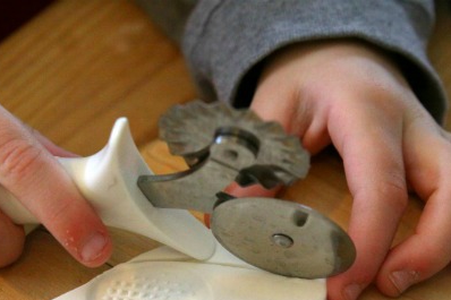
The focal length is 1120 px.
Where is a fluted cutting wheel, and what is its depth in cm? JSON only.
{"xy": [229, 119], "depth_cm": 30.9}
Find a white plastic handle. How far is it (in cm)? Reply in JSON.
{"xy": [117, 197], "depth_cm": 35.1}
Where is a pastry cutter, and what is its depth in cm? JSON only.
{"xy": [202, 189], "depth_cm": 33.8}
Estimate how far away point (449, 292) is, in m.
0.373
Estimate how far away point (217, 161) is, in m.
0.321
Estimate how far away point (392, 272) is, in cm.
36.8
